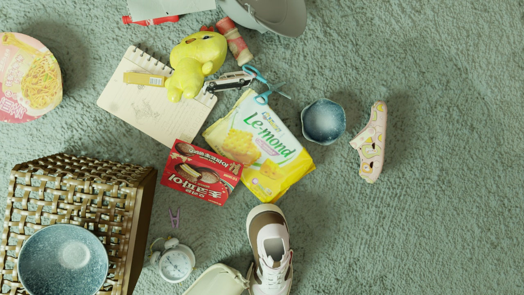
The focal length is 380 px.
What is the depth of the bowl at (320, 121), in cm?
88.7
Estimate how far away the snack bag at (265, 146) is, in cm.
86.7
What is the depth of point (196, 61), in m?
0.742
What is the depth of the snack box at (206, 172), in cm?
82.6
